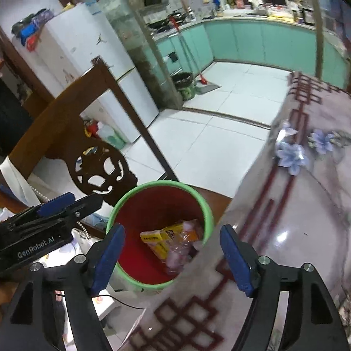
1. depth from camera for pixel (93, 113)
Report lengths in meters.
1.391 meters.
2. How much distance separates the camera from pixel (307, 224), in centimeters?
16.7 centimeters.
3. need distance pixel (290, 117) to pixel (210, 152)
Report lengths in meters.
0.959 meters.
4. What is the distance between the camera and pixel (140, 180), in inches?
51.3 inches.
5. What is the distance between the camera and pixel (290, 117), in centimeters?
26.8 centimeters.
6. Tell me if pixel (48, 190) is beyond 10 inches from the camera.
Yes.
